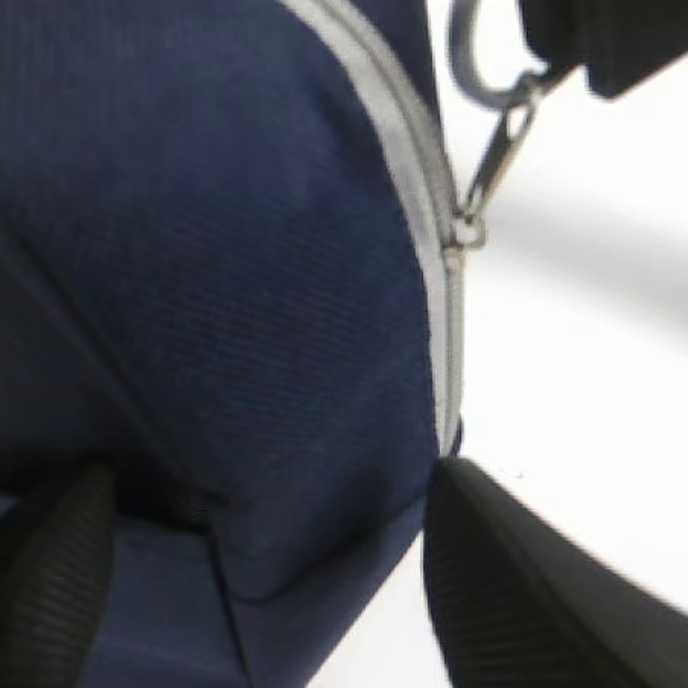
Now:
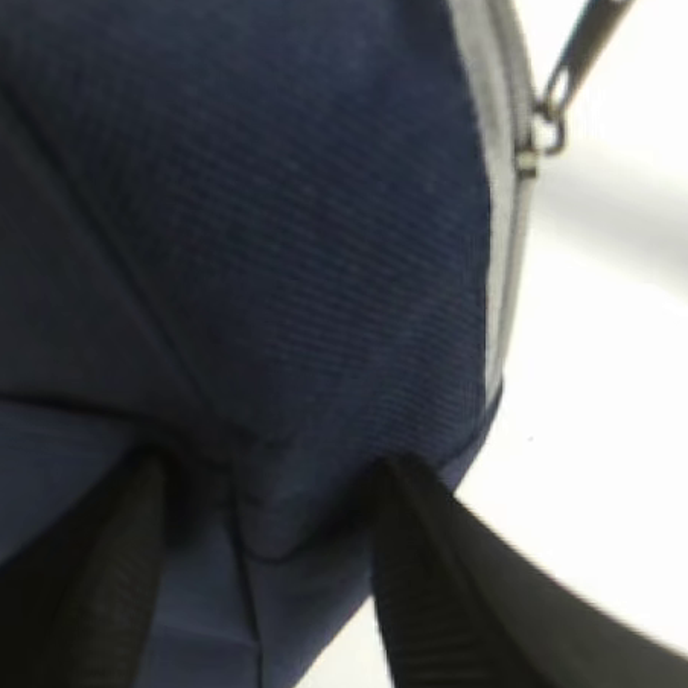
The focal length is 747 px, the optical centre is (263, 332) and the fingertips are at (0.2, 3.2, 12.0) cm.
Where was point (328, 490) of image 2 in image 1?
[302, 537]
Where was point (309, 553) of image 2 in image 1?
[293, 591]
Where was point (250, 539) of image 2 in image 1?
[234, 584]
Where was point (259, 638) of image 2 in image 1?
[248, 674]
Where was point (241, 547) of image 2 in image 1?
[225, 592]
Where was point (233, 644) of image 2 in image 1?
[222, 678]
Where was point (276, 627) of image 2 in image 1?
[264, 663]
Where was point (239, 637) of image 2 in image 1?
[228, 672]
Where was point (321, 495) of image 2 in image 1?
[297, 542]
